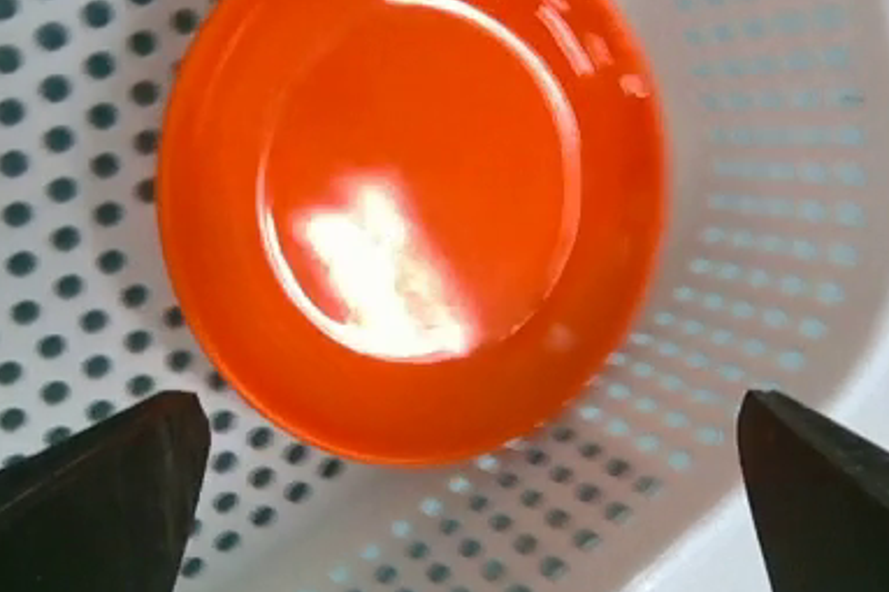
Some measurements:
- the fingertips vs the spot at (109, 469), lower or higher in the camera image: higher
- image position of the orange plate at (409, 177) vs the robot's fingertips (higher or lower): higher
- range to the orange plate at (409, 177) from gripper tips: 11.6 centimetres
